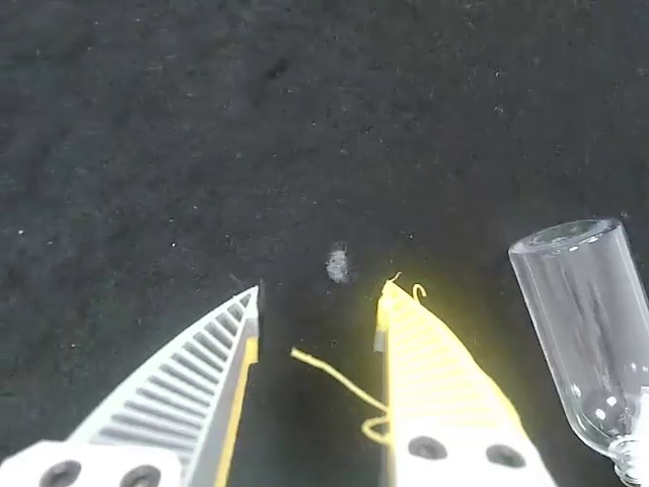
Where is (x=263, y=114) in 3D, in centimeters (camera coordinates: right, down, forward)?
(-1.9, -4.6, 17.3)

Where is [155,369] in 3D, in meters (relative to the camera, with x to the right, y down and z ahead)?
(-0.033, 0.028, 0.098)

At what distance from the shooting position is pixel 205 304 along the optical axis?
0.541 ft

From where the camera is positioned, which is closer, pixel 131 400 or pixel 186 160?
pixel 131 400

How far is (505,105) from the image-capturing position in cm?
20.1

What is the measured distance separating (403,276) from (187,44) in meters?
0.120

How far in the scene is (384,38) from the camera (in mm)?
188

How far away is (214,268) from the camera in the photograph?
0.545ft

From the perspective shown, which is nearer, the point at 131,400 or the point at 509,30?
the point at 131,400

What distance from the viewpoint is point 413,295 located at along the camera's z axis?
0.610 ft

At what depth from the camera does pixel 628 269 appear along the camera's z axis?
0.561ft

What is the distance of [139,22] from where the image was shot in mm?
164

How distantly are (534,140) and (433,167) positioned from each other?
0.052m

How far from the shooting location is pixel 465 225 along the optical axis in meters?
0.194

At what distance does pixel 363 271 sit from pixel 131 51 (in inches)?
4.58

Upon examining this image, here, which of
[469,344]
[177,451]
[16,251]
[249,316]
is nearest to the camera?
[177,451]

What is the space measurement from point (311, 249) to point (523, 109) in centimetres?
11.5

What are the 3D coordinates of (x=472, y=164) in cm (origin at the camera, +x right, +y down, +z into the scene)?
(6.8, -3.0, 19.6)

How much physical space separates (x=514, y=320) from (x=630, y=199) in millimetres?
85

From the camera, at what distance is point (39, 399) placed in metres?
0.150

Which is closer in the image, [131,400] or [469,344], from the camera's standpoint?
[131,400]

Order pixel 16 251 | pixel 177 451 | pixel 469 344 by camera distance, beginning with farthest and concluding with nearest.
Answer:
pixel 469 344 → pixel 16 251 → pixel 177 451

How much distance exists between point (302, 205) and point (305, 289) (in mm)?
32
